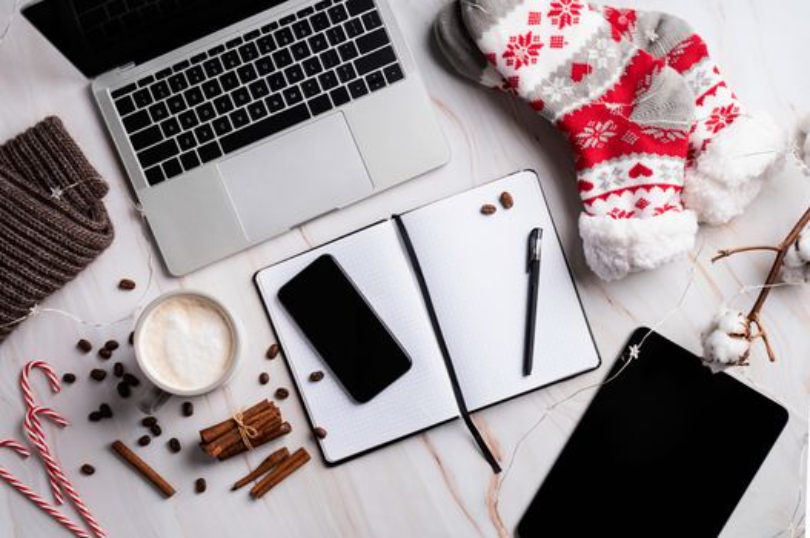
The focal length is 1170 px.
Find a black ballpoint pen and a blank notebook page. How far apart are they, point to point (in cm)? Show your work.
Black ballpoint pen: pixel (532, 298), depth ≈ 117.5 cm
Blank notebook page: pixel (401, 320), depth ≈ 118.6 cm
Difference in the image plane ≈ 13.3 cm
Depth difference = 118.6 − 117.5 = 1.1 cm
Straight-line distance = √(difference in the image plane² + depth difference²) = √(13.3² + 1.1²) = 13.3 cm
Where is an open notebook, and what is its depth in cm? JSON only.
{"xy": [443, 314], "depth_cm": 118.6}
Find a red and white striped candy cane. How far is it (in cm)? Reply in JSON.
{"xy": [34, 405], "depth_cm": 119.1}
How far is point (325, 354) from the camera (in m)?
1.186
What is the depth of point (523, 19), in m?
1.155
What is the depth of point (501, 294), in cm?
118.2
